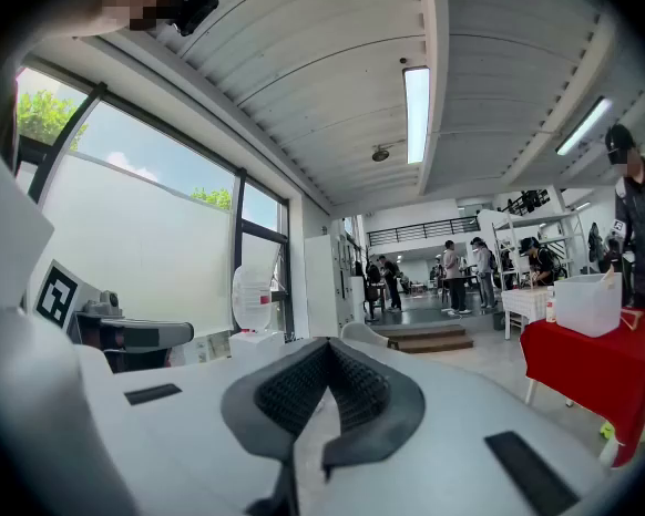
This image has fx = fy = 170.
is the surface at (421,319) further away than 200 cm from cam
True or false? True
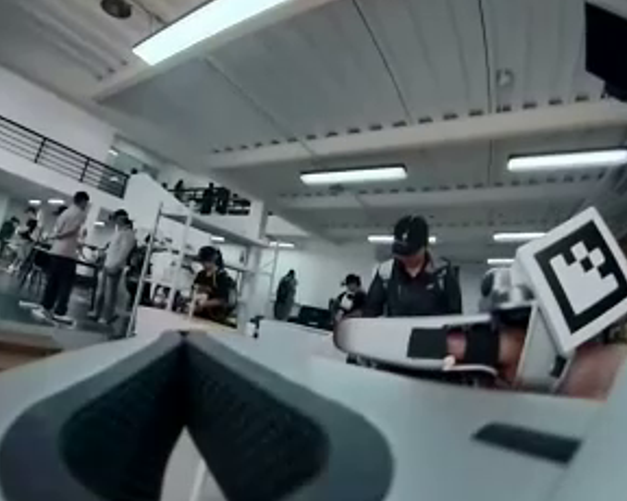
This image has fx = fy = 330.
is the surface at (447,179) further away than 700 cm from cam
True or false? False
